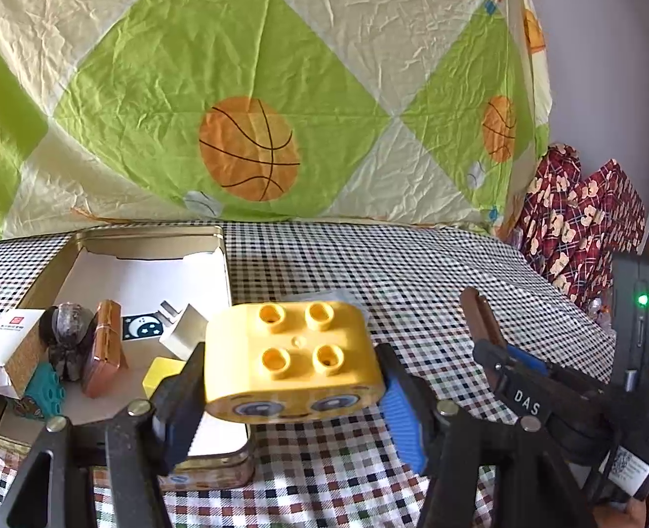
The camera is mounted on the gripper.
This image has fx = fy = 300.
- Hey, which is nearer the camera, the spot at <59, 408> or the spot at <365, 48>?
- It's the spot at <59, 408>.
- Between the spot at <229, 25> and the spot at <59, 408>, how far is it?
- About 470 mm apart.
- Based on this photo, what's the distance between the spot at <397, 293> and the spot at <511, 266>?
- Somewhere around 342 mm.
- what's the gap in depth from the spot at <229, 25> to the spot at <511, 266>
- Close to 238 mm.
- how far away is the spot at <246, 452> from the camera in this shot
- Around 124 mm.
